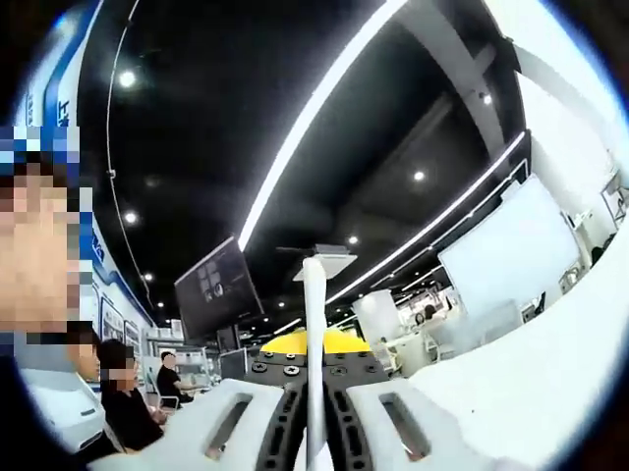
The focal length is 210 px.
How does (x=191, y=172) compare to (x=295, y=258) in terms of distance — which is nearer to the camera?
(x=191, y=172)

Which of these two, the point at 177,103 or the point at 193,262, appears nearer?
the point at 177,103

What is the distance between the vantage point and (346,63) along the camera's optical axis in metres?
1.094

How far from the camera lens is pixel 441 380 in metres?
0.570

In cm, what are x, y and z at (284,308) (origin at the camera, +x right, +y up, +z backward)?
(-79.0, -182.4, -511.6)

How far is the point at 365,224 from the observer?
3508 mm

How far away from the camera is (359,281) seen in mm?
4730

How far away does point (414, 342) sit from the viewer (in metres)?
2.931

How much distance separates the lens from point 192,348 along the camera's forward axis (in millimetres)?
3575

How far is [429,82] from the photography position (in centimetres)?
160.2

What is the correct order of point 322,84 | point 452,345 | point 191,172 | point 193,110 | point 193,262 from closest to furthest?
point 452,345, point 322,84, point 193,110, point 191,172, point 193,262

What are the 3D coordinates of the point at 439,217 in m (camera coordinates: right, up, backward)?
(2.597, 0.437, -3.747)

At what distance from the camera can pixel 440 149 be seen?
2.459m

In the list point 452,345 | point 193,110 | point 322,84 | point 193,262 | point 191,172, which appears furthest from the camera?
point 193,262

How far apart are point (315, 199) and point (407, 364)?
311.4cm

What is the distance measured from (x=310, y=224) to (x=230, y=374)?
2.619m

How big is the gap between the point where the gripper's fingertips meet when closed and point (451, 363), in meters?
1.030

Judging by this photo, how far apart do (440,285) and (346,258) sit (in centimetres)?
171.6

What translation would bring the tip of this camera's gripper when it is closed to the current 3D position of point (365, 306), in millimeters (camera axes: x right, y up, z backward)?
(1193, -1594, -4578)

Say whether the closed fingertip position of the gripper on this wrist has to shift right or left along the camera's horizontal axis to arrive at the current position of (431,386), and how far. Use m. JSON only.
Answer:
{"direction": "right", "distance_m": 0.450}

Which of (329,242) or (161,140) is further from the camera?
(329,242)

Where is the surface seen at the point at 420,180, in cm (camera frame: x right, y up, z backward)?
(167.3, 92.9, -290.9)

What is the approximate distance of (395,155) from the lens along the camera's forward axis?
246.9 centimetres

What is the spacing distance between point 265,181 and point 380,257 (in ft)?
11.419

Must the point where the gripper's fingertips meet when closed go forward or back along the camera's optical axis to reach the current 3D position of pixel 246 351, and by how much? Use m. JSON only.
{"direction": "forward", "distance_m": 0.585}

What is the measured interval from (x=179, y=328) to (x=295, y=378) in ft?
17.011

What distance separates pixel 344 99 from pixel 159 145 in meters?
1.967
